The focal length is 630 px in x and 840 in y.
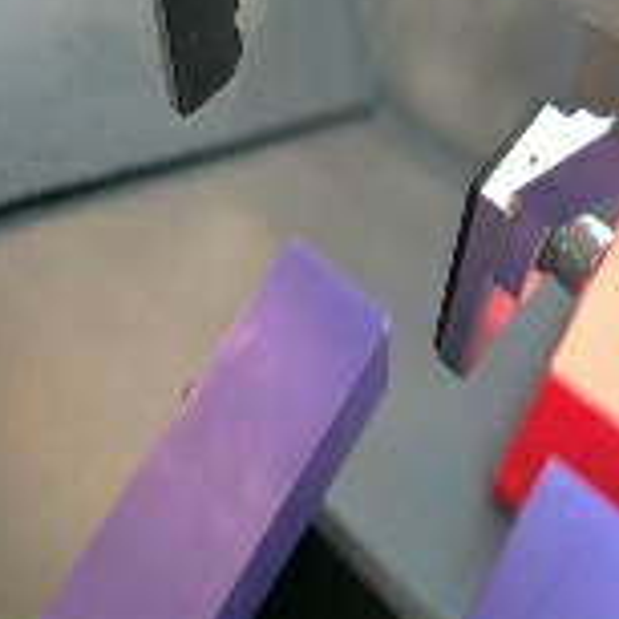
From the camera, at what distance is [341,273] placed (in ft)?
1.19

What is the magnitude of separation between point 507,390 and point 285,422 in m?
0.23

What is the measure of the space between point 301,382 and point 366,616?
0.05 meters

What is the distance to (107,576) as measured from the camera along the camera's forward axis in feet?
0.43

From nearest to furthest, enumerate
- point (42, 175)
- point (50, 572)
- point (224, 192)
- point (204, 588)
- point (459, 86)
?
1. point (204, 588)
2. point (50, 572)
3. point (42, 175)
4. point (224, 192)
5. point (459, 86)

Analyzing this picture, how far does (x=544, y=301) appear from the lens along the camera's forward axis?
0.43 metres

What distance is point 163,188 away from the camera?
356mm

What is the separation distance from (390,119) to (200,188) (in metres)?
0.26

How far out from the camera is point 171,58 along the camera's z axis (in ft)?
0.48

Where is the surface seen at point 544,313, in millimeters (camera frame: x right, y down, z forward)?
(153, 2, 418)

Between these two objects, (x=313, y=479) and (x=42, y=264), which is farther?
(x=42, y=264)

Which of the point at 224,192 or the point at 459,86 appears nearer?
the point at 224,192

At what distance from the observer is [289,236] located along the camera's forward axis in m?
0.37

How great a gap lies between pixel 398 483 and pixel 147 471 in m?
0.14

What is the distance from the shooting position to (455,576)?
0.779 ft

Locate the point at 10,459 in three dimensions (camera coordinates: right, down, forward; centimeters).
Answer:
(-9.9, 3.7, 20.3)

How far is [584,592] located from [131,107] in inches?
11.92

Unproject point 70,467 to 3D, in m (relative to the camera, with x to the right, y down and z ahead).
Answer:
(-0.080, 0.040, 0.209)

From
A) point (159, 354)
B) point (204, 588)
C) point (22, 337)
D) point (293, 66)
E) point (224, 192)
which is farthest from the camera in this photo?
point (293, 66)

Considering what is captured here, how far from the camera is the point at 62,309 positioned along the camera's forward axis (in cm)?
26.0

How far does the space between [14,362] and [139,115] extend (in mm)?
157

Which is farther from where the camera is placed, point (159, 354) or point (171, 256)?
point (171, 256)

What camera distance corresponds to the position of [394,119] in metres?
0.57
